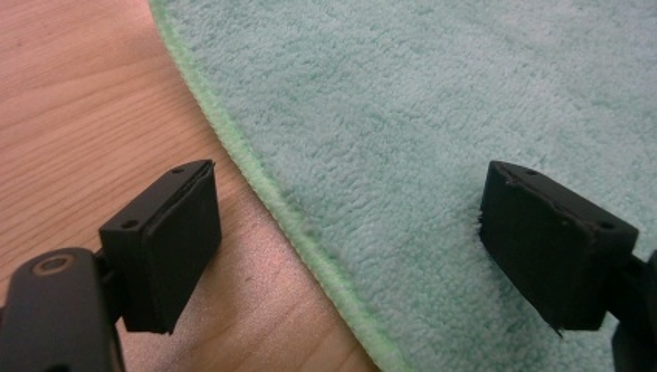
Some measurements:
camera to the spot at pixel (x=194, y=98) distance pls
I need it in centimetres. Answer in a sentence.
The distance from the camera to the spot at pixel (x=194, y=98) is 11.4 cm.
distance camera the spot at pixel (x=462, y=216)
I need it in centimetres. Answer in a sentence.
In camera coordinates, the spot at pixel (x=462, y=216) has a depth of 9.2 cm.
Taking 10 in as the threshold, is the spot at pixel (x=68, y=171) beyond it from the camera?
no
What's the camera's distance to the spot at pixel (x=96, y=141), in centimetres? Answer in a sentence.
The estimated depth of the spot at pixel (x=96, y=141) from the camera is 11.3 cm.
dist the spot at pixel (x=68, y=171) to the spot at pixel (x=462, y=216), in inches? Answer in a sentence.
The spot at pixel (x=68, y=171) and the spot at pixel (x=462, y=216) sit about 4.8 in from each other.
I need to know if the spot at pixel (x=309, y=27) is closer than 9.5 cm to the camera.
no
